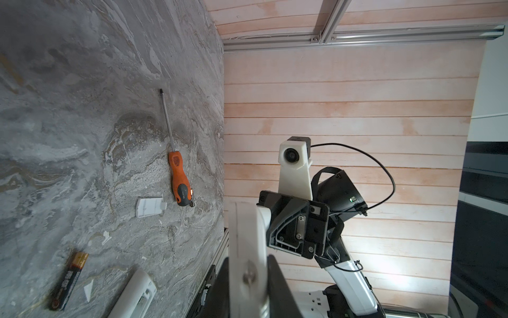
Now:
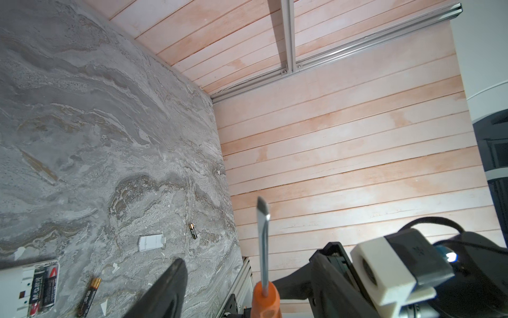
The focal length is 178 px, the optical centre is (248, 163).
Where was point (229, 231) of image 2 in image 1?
[218, 201]
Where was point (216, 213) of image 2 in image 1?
[211, 180]
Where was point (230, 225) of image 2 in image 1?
[220, 195]
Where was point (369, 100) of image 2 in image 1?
[388, 100]
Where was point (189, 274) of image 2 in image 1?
[182, 245]
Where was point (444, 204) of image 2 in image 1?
[418, 214]
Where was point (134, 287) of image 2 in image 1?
[126, 262]
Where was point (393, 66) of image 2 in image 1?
[421, 71]
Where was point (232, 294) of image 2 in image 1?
[213, 265]
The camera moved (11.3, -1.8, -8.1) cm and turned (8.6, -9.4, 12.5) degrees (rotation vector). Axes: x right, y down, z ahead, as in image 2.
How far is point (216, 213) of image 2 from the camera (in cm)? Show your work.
In image 1: (211, 180)
Lens distortion: small
Corrected for the turn = (211, 180) rotated by (-8.6, 9.4, -12.5) degrees = (247, 211)
Disparity in x = 247 − 216 = 31 px
Pixels from centre = 247 − 248 = -1 px
Depth = (focal length × move right − pixels from centre × move ahead) ÷ disparity = (178 × 11.3 − (-1) × (-8.1)) ÷ 31 = (2011.4 − 8.1) ÷ 31 = 2003.3 ÷ 31 = 64.6 cm
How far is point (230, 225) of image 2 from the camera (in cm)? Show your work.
In image 1: (220, 195)
Lens distortion: small
Corrected for the turn = (220, 195) rotated by (-8.6, 9.4, -12.5) degrees = (259, 225)
Disparity in x = 259 − 230 = 29 px
Pixels from centre = 259 − 248 = 11 px
Depth = (focal length × move right − pixels from centre × move ahead) ÷ disparity = (178 × 11.3 − 11 × (-8.1)) ÷ 29 = (2011.4 − (-89.1)) ÷ 29 = 2100.5 ÷ 29 = 72.4 cm
